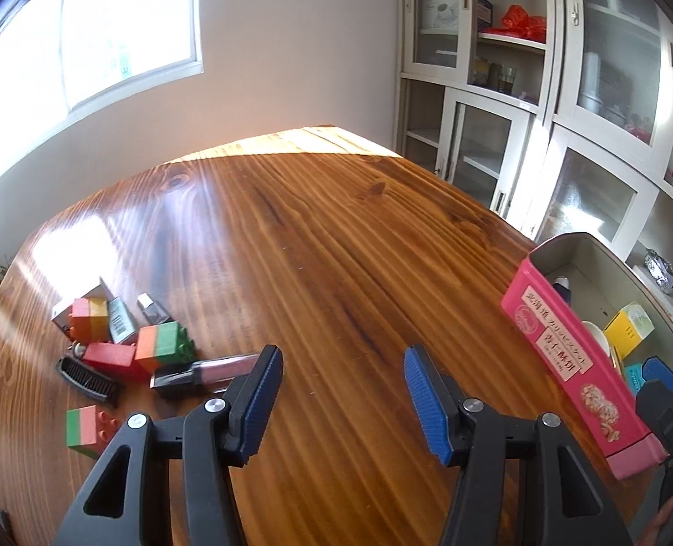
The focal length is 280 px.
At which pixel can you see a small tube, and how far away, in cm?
(119, 321), 19.8 cm
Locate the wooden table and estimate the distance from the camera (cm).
(323, 257), 29.4 cm
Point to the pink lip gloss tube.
(209, 369)
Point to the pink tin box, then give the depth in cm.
(573, 353), 15.6 cm
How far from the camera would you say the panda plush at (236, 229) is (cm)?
I can't find the panda plush in this picture.
